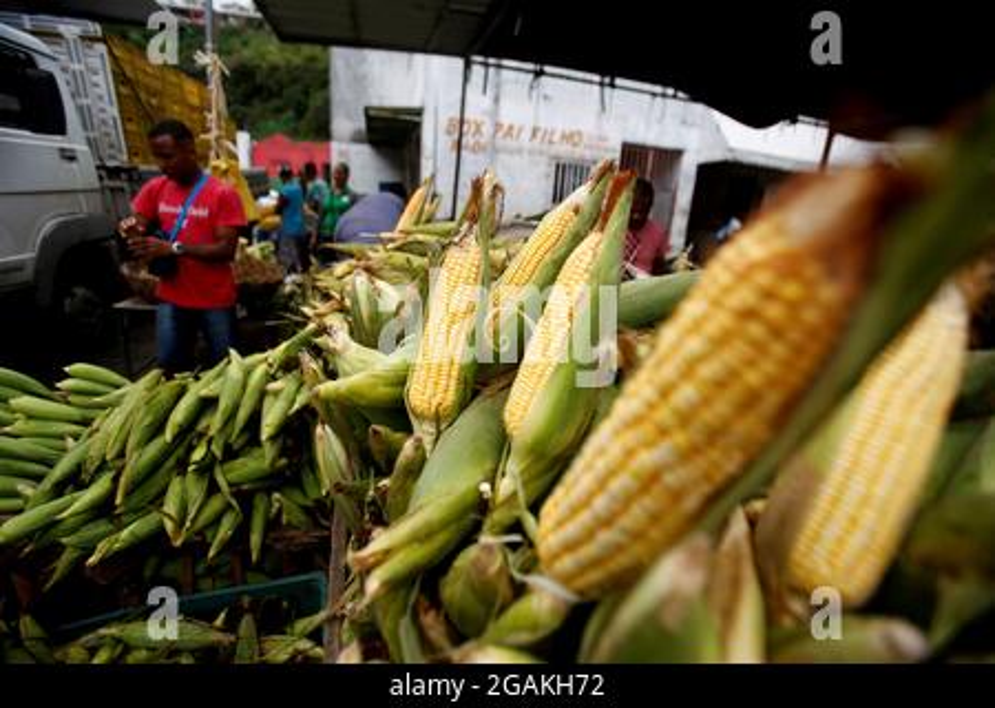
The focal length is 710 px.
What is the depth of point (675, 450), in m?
0.291
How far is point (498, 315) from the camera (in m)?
0.480
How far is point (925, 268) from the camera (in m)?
0.249
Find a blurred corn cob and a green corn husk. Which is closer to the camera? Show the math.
Blurred corn cob: at (713, 368), depth ≈ 27.9 cm
Green corn husk: at (564, 381), depth ≈ 39.5 cm
Compare the depths: 27.9 < 39.5
Closer: blurred corn cob
